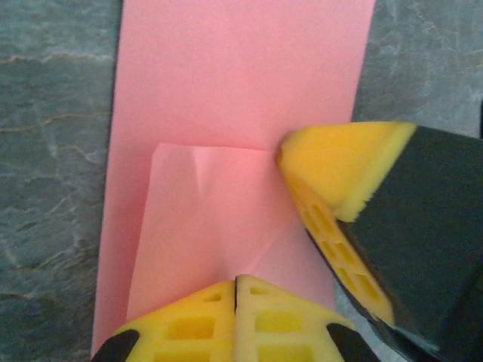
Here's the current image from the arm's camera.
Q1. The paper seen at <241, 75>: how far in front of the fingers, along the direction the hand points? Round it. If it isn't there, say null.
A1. 3 centimeters.

